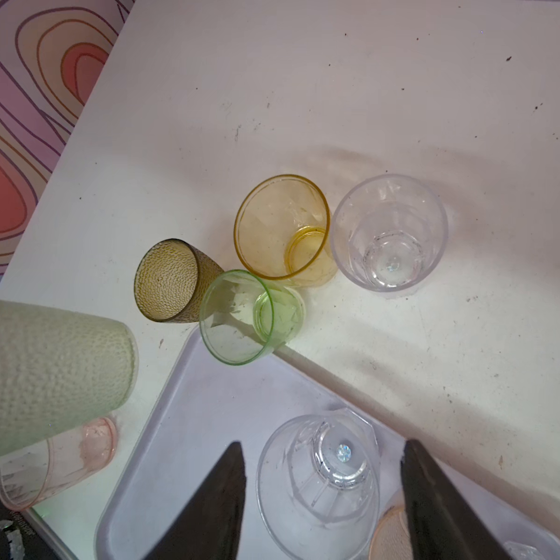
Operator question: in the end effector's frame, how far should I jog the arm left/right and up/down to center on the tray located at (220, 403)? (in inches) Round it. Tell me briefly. Shift 4 in left and 7 in down.
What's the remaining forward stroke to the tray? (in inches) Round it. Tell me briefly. Around 7 in to go.
